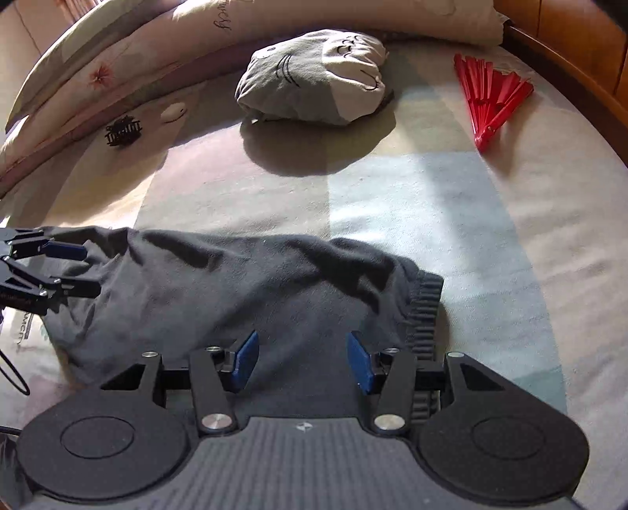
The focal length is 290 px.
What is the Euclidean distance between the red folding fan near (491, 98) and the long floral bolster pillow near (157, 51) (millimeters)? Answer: 622 millimeters
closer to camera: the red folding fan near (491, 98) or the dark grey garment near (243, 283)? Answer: the dark grey garment
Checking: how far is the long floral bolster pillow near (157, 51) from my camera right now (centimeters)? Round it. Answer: 43 centimeters
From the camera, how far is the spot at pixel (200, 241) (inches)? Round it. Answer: 11 inches
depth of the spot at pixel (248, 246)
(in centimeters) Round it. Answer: 26 centimeters
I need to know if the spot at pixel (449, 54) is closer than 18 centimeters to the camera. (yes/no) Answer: no
